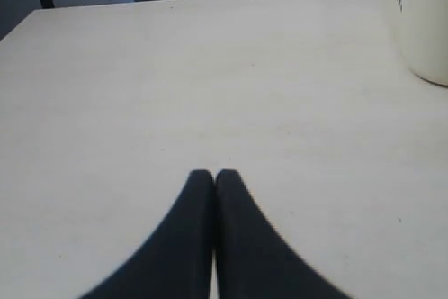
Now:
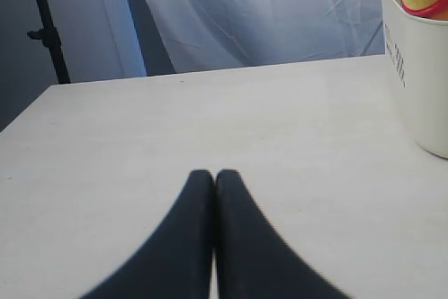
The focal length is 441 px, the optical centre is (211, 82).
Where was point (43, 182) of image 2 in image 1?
[28, 105]
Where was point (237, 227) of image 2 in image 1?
on the gripper
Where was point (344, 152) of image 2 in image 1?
[336, 78]
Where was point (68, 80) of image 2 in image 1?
[52, 4]
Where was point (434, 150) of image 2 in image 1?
[428, 76]
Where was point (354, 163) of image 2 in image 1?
[345, 88]
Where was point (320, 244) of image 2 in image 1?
[307, 165]
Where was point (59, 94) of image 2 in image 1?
[43, 18]
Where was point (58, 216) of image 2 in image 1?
[44, 138]
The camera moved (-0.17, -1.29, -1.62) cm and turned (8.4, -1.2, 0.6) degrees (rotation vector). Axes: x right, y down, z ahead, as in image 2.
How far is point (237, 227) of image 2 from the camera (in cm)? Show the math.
Match in image 1: it moves with the camera, so can't triangulate
Estimated depth ≈ 8.6 cm
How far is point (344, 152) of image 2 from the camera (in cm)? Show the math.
Match in image 1: (336, 78)
Lens distortion: small
Without the rotation = (336, 78) rotated by (-8.4, 1.2, -0.6) degrees = (348, 142)
Disparity in y = 142 - 152 = -10 px
Pixels from centre = 142 - 82 = 60 px
Depth = (focal length × move down - pixels from centre × move ahead) / disparity = (441 × (-1.29) - 60 × (-1.62)) / (-10) = (-568.89 - (-97.2)) / (-10) = -471.69 / (-10) = 47.2 cm
